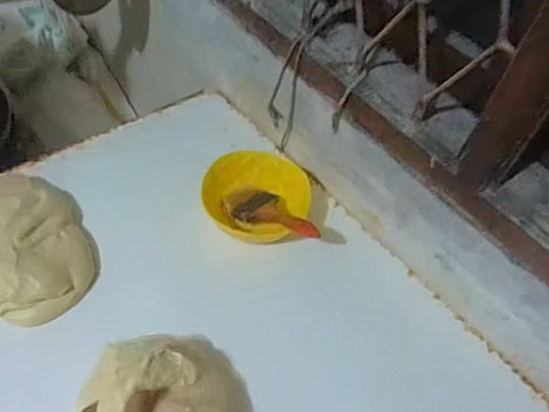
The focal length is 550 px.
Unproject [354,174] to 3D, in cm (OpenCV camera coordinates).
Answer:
(12.2, -4.7, 83.9)

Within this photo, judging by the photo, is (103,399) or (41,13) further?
(41,13)

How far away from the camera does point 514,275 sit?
68.6 cm

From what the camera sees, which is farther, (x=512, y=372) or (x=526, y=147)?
(x=512, y=372)

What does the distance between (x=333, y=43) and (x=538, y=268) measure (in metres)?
0.426

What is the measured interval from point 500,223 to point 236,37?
516mm

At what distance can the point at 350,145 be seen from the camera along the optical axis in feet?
2.668

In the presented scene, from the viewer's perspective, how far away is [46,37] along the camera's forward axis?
126.9cm

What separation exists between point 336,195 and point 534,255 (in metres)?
0.337

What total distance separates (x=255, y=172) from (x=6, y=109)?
47.6cm

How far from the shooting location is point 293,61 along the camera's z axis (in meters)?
0.830

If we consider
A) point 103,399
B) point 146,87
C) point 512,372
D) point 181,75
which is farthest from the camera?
point 146,87

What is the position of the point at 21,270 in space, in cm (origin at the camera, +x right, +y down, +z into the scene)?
(-31.9, 8.2, 69.2)

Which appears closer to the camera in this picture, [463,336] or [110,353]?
[110,353]

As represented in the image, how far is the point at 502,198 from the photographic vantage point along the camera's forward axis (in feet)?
2.154

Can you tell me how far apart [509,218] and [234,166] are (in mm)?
393

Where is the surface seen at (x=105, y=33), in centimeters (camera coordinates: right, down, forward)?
(-39.8, -40.7, 132.4)

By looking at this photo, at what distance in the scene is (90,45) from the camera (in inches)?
52.83

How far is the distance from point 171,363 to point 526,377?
1.594 feet

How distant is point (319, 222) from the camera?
87.7 cm

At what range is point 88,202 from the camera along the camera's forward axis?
89.3cm

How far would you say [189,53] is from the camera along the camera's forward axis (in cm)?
104.3

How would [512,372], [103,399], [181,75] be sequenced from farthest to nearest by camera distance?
[181,75] → [512,372] → [103,399]
